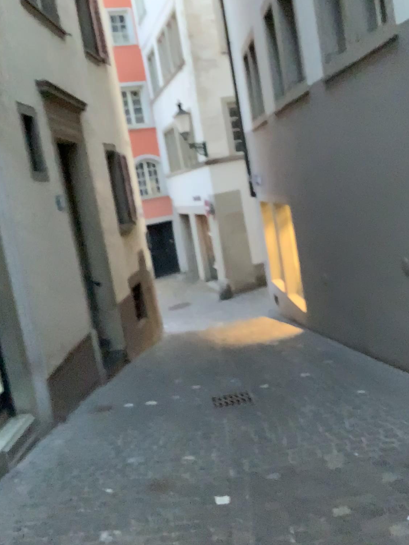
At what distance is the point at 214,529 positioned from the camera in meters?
2.98

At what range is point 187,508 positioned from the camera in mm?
3281

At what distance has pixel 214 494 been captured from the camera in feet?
11.2

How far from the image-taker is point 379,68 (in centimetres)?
464

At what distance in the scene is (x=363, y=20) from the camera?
4747mm

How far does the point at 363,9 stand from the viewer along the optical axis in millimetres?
4728

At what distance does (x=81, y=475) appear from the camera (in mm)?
3999

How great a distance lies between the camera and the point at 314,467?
3552 mm

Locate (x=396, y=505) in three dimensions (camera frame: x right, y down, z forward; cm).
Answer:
(94, 114, 288)

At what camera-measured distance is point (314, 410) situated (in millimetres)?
4659

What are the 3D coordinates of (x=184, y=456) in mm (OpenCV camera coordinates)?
(-138, 1285, 4125)
